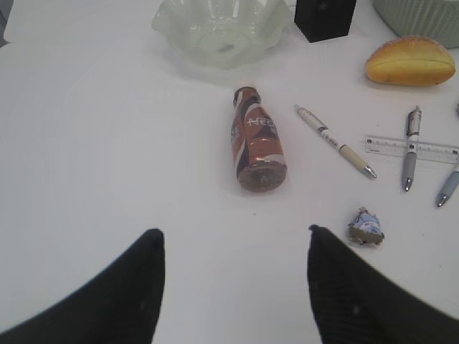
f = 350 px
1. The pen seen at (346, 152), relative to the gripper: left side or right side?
right
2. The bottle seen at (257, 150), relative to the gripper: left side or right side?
right
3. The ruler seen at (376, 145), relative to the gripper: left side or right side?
right
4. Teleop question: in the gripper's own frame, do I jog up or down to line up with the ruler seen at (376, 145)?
down
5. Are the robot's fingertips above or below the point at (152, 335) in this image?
above
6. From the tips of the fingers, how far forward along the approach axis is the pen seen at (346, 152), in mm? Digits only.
313
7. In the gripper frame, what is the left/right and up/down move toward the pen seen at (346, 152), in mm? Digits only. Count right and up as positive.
140, -75
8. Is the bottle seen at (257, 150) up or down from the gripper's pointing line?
down
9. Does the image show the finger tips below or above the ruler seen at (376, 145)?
below
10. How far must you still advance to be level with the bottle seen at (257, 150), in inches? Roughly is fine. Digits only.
10
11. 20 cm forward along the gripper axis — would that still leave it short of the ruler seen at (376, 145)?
yes
